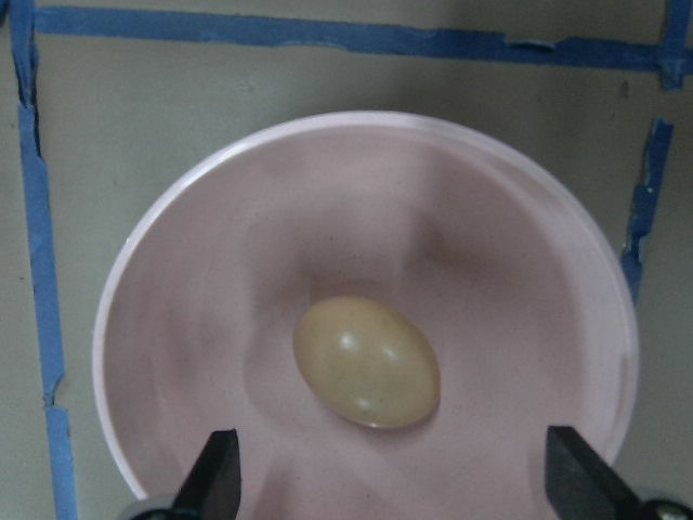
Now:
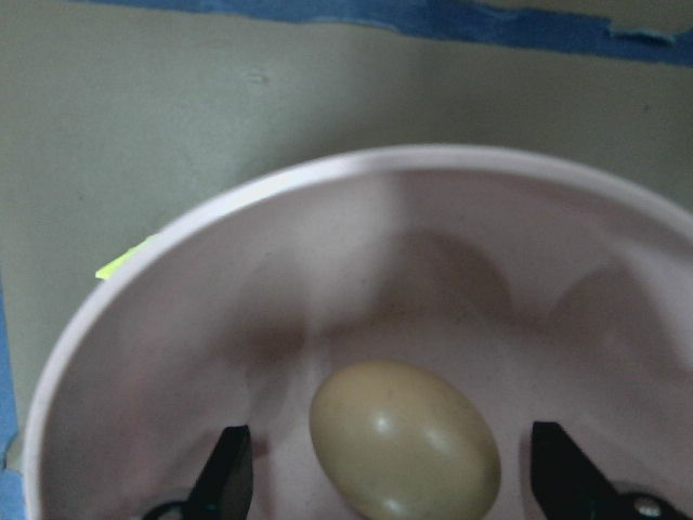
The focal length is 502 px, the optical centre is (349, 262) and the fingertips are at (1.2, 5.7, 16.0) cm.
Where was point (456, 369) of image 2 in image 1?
[407, 307]
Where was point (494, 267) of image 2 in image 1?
[427, 220]
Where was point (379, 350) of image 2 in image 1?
[348, 294]
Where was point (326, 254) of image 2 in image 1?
[302, 216]
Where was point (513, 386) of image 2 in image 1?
[451, 318]
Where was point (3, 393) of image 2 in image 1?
[51, 341]
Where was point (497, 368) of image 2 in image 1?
[438, 304]
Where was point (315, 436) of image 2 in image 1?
[297, 351]
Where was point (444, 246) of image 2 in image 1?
[390, 205]
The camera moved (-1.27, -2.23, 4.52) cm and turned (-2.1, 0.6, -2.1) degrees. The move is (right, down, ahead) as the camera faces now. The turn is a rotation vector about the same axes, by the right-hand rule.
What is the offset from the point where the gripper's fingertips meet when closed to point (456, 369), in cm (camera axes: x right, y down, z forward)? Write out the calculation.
In image 1: (407, 307)
Lens distortion: small
Corrected for the turn = (407, 307) rotated by (2.1, -0.6, 2.1) degrees = (400, 290)
Disparity in y = 290 - 369 = -79 px
Pixels from centre = 290 - 262 = 28 px
Depth = (focal length * move down - pixels from centre * move ahead) / disparity = (502 * (-2.23) - 28 * 4.52) / (-79) = (-1119.46 - 126.56) / (-79) = -1246.02 / (-79) = 15.8 cm
Right of the camera = (x - centre x) * depth / focal length = (456 - 349) * 15.8 / 502 = 3.4 cm
Down from the camera = (y - centre y) * depth / focal length = (369 - 262) * 15.8 / 502 = 3.4 cm
From the fingertips = (right, down, depth) - fingertips = (3.4, 3.4, 15.8) - (1.2, 5.7, 16.0) = (2.2, -2.3, -0.2) cm
Between the fingers? no
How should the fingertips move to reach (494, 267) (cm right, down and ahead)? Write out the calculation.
In image 1: (427, 220)
Lens distortion: small
Corrected for the turn = (427, 220) rotated by (2.1, -0.6, 2.1) degrees = (424, 204)
Disparity in x = 424 - 494 = -70 px
Pixels from centre = 424 - 349 = 75 px
Depth = (focal length * move right - pixels from centre * move ahead) / disparity = (502 * (-1.27) - 75 * 4.52) / (-70) = (-637.54 - 339) / (-70) = -976.54 / (-70) = 14.0 cm
Right of the camera = (x - centre x) * depth / focal length = (494 - 349) * 14.0 / 502 = 4.0 cm
Down from the camera = (y - centre y) * depth / focal length = (267 - 262) * 14.0 / 502 = 0.1 cm
From the fingertips = (right, down, depth) - fingertips = (4.0, 0.1, 14.0) - (1.2, 5.7, 16.0) = (2.8, -5.6, -2.0) cm
Between the fingers? no
